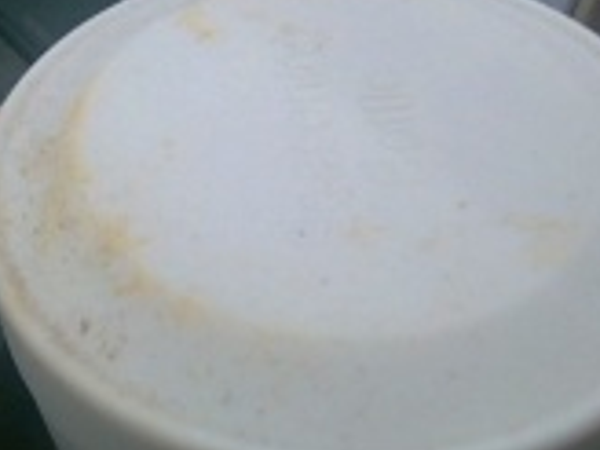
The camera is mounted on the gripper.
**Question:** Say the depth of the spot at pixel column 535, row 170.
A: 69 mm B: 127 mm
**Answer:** A

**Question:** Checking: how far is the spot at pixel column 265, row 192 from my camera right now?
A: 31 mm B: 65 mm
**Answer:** B

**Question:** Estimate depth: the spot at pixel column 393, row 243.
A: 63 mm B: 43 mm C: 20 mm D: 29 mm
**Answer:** A

